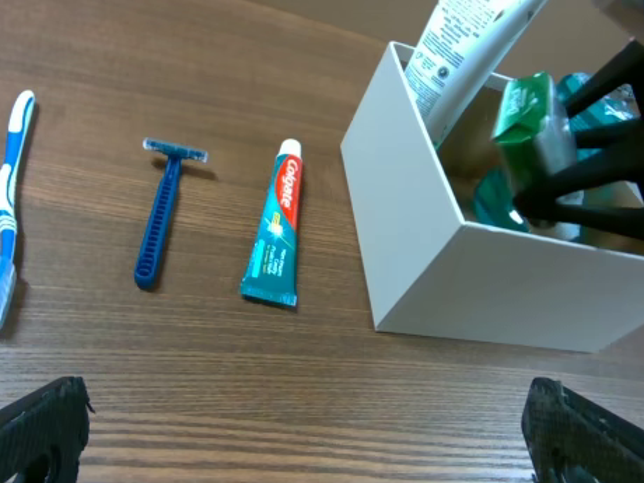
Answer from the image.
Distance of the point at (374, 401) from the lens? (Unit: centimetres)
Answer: Around 25.7 centimetres
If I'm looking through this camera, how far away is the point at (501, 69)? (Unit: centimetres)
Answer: Around 66.3 centimetres
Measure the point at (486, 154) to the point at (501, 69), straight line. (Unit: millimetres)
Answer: Around 310 millimetres
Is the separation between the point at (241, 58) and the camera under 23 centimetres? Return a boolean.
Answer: False
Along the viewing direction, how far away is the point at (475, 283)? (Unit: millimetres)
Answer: Around 254 millimetres
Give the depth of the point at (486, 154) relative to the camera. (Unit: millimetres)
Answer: Around 426 millimetres
